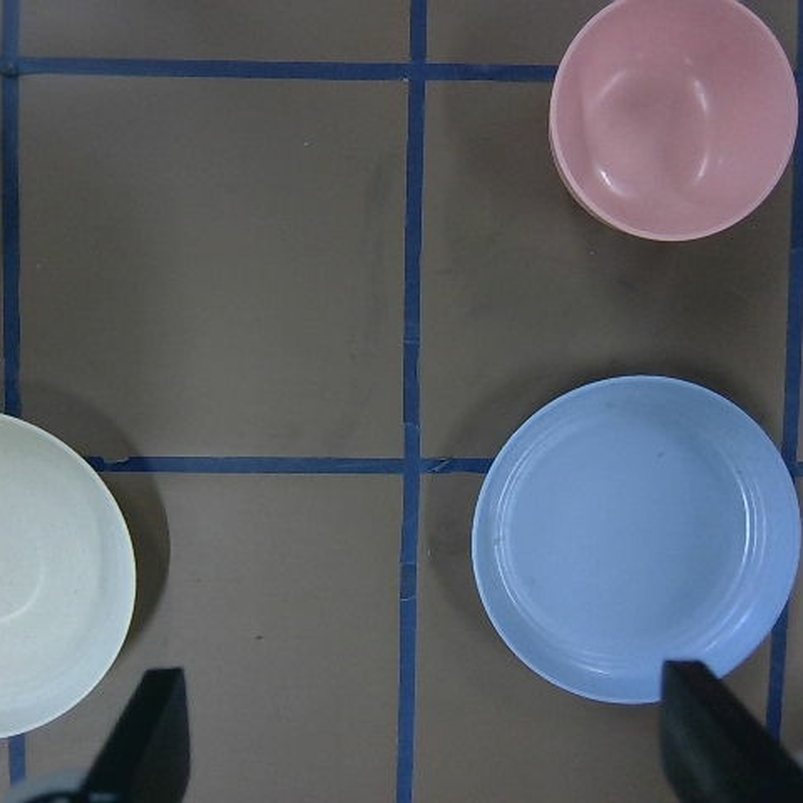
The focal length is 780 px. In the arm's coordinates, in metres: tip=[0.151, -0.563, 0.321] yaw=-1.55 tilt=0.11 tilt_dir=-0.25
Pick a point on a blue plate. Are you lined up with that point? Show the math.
Blue plate: pixel (636, 536)
Spot straight below the gripper: (371, 496)
Gap right in the image: about 0.164 m
Gap up in the image: about -0.029 m
Image right, in the arm's axes = (cos(yaw), sin(yaw)) = (cos(-1.55), sin(-1.55)) = (0.021, -1.000)
Image up, in the arm's axes = (-sin(yaw), cos(yaw)) = (1.000, 0.021)
Move = gap right * image right + gap up * image up = 0.164 * (0.021, -1.000) + (-0.029) * (1.000, 0.021) = (-0.026, -0.165) m
Target = tip + move = (0.151, -0.563) + (-0.026, -0.165) = (0.125, -0.728) m
Distance to move = sqrt((-0.026)^2 + (-0.165)^2) = 0.167 m
Lined up (within 0.02 m)? 0.167 >= 0.02, so no
